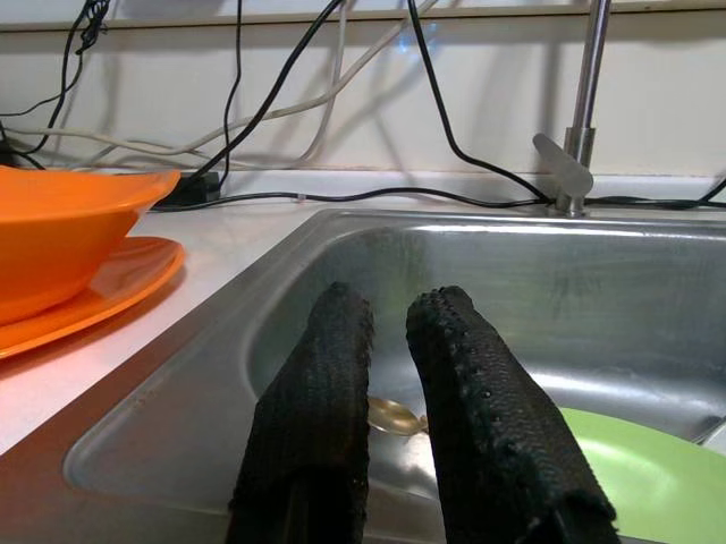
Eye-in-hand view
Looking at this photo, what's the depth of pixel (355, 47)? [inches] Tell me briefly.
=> Depth: 20.1 in.
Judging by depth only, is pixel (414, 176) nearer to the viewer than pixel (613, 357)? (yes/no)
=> no
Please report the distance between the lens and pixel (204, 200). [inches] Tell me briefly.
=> Somewhere near 21.0 in.
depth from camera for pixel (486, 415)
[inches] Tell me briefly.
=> About 2.5 in from the camera.
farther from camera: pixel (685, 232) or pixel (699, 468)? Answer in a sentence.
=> That would be pixel (685, 232).
